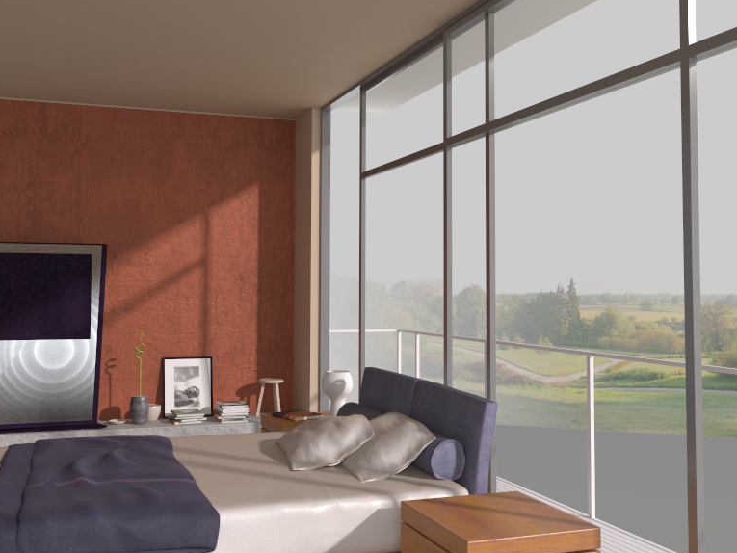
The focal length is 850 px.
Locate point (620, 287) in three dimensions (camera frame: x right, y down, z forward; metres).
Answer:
(6.85, 0.30, 23.24)

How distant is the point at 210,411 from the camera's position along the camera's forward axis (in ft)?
26.4

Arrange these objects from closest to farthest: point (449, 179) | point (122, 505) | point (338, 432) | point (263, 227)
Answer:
1. point (122, 505)
2. point (338, 432)
3. point (449, 179)
4. point (263, 227)

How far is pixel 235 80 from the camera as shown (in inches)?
271

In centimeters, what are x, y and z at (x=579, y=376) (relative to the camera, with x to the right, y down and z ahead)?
(579, 273, 2359)

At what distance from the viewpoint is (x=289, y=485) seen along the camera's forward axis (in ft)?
12.9

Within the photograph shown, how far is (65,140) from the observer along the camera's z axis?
7.72 m

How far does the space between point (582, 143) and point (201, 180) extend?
687 inches

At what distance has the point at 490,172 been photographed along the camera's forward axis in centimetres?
494

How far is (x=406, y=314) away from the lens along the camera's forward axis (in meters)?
25.3

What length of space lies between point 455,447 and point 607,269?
20.3 meters

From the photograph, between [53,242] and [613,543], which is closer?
[613,543]

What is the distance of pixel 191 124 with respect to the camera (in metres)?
8.10

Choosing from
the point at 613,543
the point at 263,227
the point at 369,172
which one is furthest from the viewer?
the point at 263,227

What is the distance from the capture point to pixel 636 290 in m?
23.1

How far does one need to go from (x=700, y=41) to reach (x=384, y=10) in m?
2.33

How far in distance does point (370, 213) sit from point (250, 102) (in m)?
18.0

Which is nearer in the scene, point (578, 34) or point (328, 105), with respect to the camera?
point (328, 105)

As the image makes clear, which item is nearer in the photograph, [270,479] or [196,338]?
[270,479]

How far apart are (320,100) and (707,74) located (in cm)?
1809

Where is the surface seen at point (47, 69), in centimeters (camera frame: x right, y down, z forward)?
(-249, -161, 657)

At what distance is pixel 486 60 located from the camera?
497 centimetres

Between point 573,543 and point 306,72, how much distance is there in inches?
176
